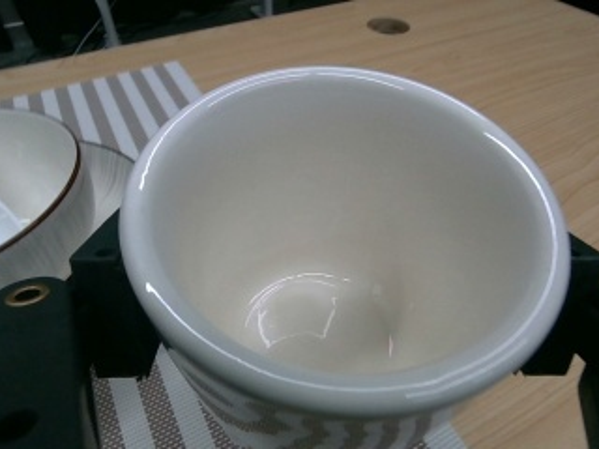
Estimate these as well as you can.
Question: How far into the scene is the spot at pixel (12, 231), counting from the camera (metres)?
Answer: 0.19 metres

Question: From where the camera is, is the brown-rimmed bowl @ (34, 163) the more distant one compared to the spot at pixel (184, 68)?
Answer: no

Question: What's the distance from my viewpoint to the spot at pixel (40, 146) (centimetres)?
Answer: 20 centimetres

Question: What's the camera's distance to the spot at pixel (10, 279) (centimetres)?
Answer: 15 centimetres

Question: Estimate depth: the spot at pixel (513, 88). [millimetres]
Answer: 384 millimetres

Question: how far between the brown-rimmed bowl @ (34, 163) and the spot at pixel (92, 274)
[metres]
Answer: 0.17 metres

